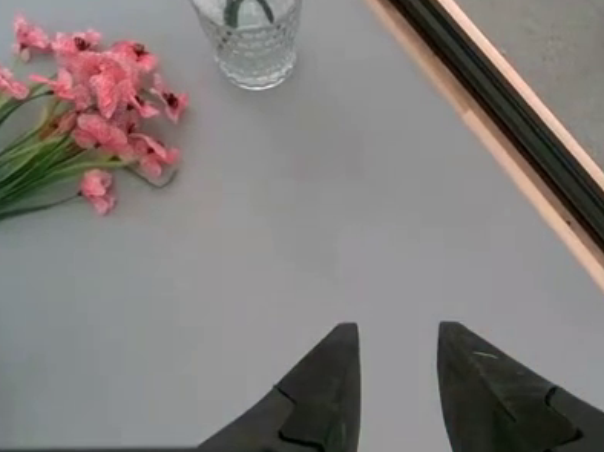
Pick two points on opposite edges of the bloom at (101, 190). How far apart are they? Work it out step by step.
Real span ≈ 2.7 cm
Edge pixels: (86, 172), (114, 205)
Apparent span = √((114 − 86)² + (205 − 172)²) = 43 px
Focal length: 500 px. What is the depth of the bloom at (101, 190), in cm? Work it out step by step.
Distance from the camera = focal length × real span / apparent span = 500 × 2.7 / 43 = 31.4 cm
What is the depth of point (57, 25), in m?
0.38
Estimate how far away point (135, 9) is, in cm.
38.9
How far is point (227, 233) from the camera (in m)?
0.34
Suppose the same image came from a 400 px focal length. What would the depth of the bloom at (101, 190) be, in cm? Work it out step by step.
Distance from the camera = focal length × real span / apparent span = 400 × 2.7 / 43 = 25.1 cm
